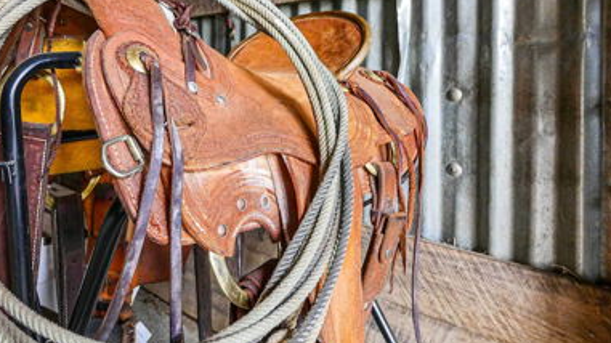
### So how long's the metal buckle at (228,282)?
~3.8 inches

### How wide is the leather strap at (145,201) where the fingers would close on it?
~0.5 inches

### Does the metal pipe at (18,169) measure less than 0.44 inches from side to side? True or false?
False

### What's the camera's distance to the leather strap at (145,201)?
~25.5 inches

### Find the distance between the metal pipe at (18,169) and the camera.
~27.9 inches

